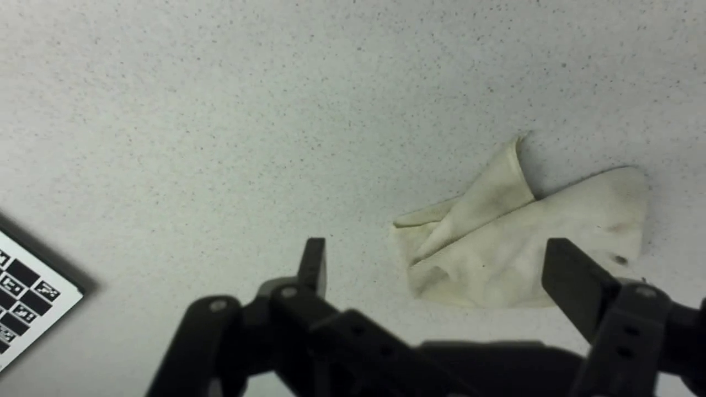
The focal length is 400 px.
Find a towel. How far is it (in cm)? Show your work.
Pixel: (469, 241)
Opposite edges: (396, 219), (643, 225)
Apparent size = sqrt((643 - 396)^2 + (225 - 219)^2) = 247 px
Real size: about 20.5 cm
Distance from the camera = focal length * real size / apparent size = 400 * 20.5 / 247 = 33.2 cm
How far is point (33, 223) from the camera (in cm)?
41.4
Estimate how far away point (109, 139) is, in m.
0.353
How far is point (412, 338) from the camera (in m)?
0.450
